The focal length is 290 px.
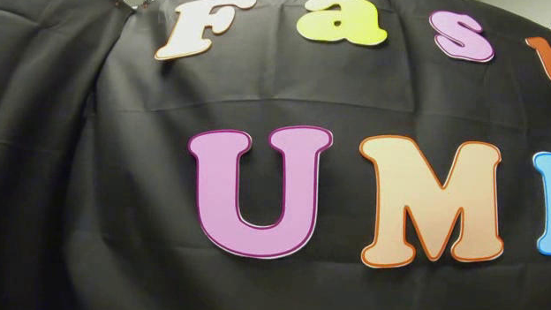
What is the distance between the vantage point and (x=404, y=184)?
1.657 ft

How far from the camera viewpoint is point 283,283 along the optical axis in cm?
51.3

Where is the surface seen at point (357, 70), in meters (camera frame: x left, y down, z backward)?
(-0.184, -0.232, -0.616)

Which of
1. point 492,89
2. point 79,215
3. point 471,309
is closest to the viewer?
point 471,309

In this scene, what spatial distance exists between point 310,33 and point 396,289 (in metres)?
0.710

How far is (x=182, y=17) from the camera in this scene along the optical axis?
830mm

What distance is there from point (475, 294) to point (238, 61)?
0.818 metres

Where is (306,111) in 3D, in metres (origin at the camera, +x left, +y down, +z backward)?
(-0.065, -0.106, -0.594)

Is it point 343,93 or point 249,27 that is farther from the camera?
point 249,27

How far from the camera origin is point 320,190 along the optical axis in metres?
0.538

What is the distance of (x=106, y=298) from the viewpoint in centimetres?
55.5

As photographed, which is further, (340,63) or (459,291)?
(340,63)

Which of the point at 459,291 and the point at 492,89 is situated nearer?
the point at 459,291

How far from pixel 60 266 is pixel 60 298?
10.8 cm

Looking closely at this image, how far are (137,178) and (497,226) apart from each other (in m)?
0.836

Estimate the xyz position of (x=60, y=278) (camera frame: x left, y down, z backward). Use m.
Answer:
(0.621, 0.348, -0.554)

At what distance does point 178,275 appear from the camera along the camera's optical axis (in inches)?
22.46

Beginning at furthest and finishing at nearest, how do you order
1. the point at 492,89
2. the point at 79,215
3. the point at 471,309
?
the point at 79,215 → the point at 492,89 → the point at 471,309

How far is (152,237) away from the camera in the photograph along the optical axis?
604 millimetres

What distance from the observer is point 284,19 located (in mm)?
710

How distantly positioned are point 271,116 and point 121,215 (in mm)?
465

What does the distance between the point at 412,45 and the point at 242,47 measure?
439mm

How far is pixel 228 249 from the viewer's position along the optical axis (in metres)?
0.552
